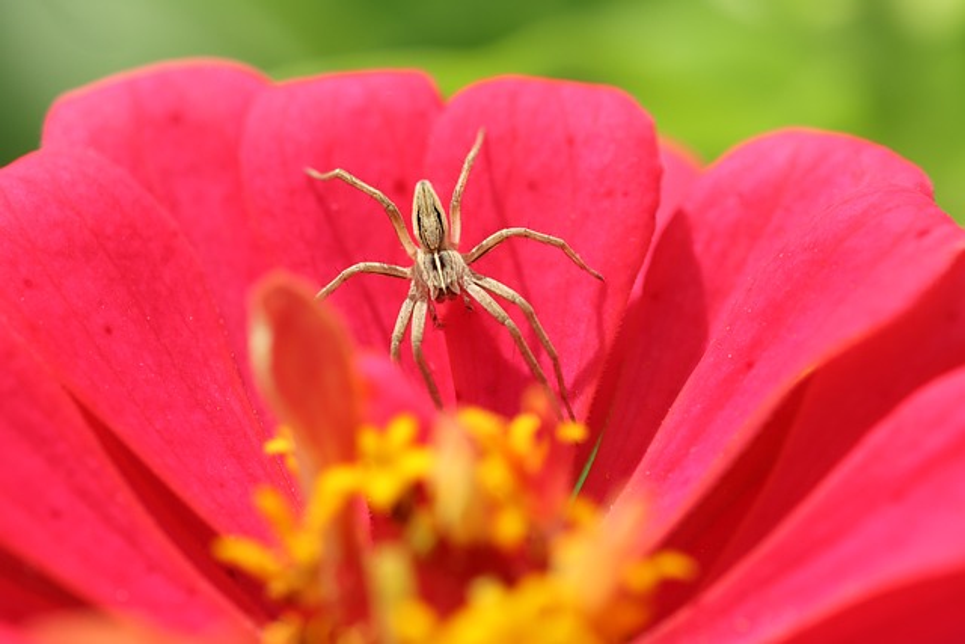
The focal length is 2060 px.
<question>What's the depth to the brown spider near <448, 269>?</question>
<answer>Maybe 5.9 in.</answer>
<question>What's the span of the brown spider near <448, 269> along its longest direction?</question>
<answer>Best guess, 1.0 in.</answer>
